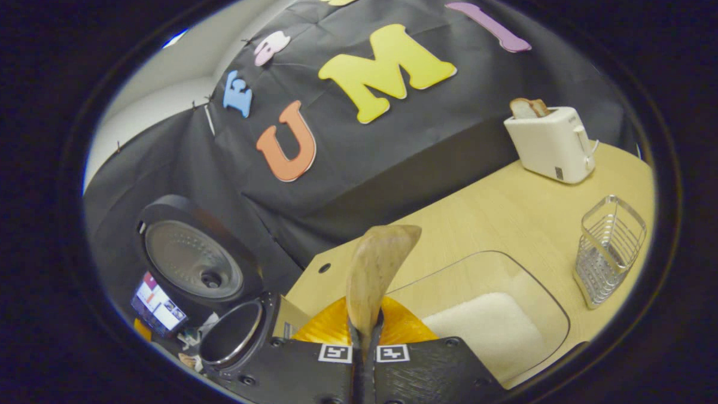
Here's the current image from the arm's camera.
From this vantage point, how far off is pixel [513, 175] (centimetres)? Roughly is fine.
The depth of pixel [513, 175] is 44 centimetres.
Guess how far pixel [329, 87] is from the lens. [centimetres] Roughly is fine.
In camera coordinates, pixel [329, 87] has a depth of 59 centimetres.
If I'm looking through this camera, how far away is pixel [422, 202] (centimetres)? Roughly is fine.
In this image, the depth of pixel [422, 202] is roughly 65 centimetres.
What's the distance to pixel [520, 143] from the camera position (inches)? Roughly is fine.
Looking through the camera, pixel [520, 143] is about 15 inches away.
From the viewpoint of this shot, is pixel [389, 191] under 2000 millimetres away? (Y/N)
Y
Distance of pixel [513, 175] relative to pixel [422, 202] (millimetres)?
The vector from pixel [422, 202] to pixel [513, 175] has a length of 326 millimetres.
